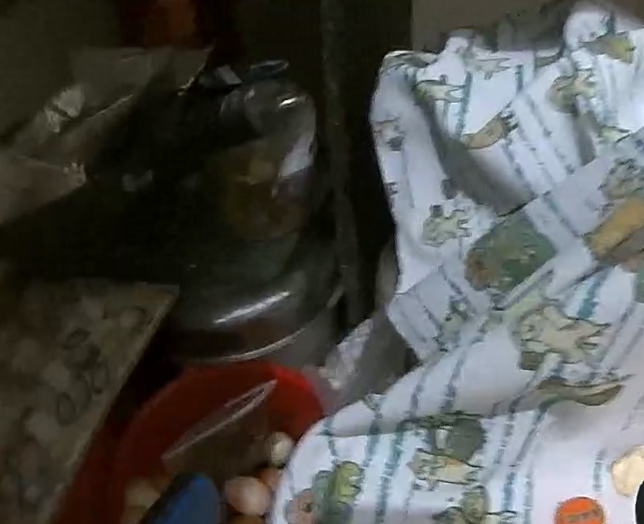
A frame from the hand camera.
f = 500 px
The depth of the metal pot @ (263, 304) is 48.6 cm.
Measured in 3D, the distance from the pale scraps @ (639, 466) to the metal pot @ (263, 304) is 36.1 cm.
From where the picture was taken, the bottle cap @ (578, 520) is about 24.0 cm away.
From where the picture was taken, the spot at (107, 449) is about 40.9 cm away.
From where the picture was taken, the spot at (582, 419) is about 24.4 cm away.
